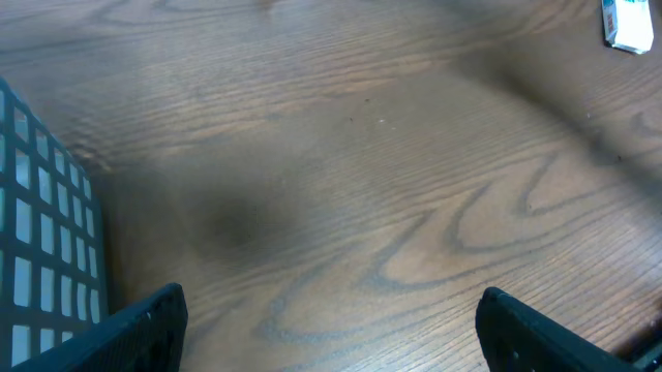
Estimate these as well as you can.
Question for the scene: gripper goes 0.18 m ahead in its facing direction — is the grey basket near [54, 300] still beyond it? Write 1 for yes and 0 for no.
0
What is the lateral distance, with direction, from the gripper tips to the grey basket? Use a full sentence.
To be in line with the grey basket, the fingertips should slide 0.168 m to the left.
